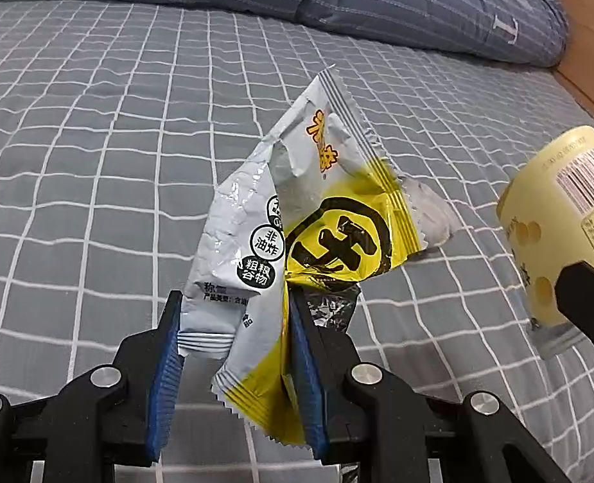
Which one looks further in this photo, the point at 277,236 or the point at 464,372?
the point at 464,372

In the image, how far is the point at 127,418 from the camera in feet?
0.21

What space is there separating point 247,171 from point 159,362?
0.05 metres

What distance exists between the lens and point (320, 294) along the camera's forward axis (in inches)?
4.68

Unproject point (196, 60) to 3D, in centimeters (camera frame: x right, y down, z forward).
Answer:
(-13.3, -24.9, 49.2)

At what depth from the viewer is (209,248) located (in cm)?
9.5

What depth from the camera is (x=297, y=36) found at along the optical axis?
0.67 m

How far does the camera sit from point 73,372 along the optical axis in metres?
0.18

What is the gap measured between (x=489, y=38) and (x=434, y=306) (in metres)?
0.87

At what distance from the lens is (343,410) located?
0.07 meters

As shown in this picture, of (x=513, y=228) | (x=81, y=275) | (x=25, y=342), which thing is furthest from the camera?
(x=81, y=275)

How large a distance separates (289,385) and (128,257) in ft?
0.61

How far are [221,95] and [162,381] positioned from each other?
1.364 feet

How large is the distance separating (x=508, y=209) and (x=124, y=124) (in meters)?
0.33

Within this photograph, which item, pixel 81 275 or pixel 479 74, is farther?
pixel 479 74

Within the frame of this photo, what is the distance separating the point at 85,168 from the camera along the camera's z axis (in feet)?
0.94

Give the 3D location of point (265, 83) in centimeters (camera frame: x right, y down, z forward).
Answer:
(-3.7, -20.6, 48.9)

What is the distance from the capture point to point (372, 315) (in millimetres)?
276

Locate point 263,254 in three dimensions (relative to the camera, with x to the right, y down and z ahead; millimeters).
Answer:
(-8, 3, 99)

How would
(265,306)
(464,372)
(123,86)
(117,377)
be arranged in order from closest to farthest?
(117,377)
(265,306)
(464,372)
(123,86)

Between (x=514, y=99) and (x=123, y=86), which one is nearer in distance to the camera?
(x=123, y=86)

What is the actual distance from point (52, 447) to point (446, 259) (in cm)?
33.6

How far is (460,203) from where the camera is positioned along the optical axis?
0.40 meters
